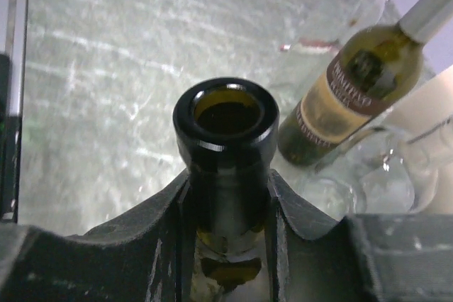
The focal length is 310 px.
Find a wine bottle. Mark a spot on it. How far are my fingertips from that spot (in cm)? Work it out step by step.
Where the fingertips would meet: at (233, 176), depth ≈ 14.9 cm
Wine bottle: at (370, 76), depth ≈ 26.7 cm
Ahead = object depth − fingertip depth = 26.7 − 14.9 = 11.8 cm
Right of the fingertips ≈ 11.5 cm
Down from the fingertips ≈ -7.1 cm
Total distance = √(ahead² + right² + down²) = √(11.8² + 11.5² + (-7.1)²) = 17.9 cm
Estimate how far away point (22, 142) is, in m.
0.333
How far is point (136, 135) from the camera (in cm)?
37.6
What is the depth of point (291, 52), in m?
0.521
